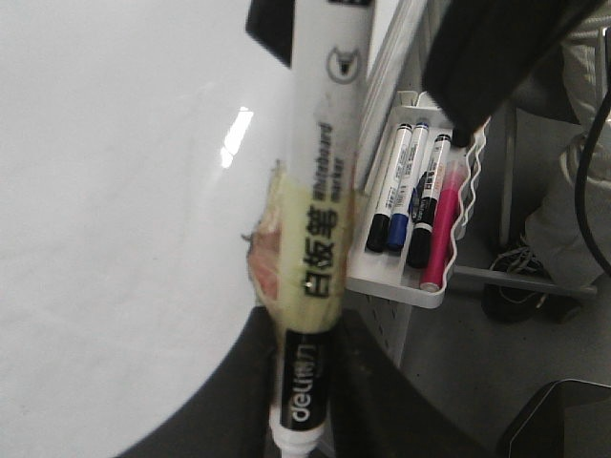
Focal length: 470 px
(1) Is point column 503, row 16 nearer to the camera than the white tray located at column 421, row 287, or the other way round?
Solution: Point column 503, row 16 is closer.
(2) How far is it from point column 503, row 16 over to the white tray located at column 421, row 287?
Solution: I get 0.297 m.
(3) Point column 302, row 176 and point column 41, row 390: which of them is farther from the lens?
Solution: The farther one is point column 41, row 390.
